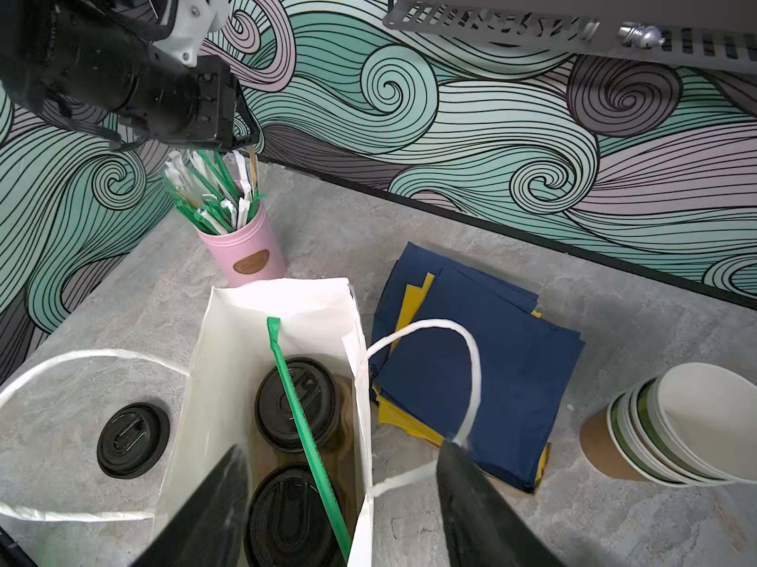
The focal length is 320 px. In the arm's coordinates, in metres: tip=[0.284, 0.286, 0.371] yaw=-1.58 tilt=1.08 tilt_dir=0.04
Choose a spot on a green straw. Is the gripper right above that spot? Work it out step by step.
Green straw: at (273, 322)
Spot straight below the gripper: (364, 503)
Error right in the picture ≈ -0.071 m
Error up in the picture ≈ 0.124 m
Picture right, in the arm's axes = (cos(yaw), sin(yaw)) = (cos(-1.58), sin(-1.58)) = (-0.009, -1.000)
Picture up, in the arm's axes = (-sin(yaw), cos(yaw)) = (1.000, -0.009)
Move = error right × picture right + error up × picture up = -0.071 × (-0.009, -1.000) + 0.124 × (1.000, -0.009) = (0.125, 0.070) m
Target = tip + move = (0.284, 0.286) + (0.125, 0.070) = (0.409, 0.356) m
Distance to move = √(0.125² + 0.070²) = 0.143 m
Lined up (within 0.02 m)? 0.143 ≥ 0.02, so no
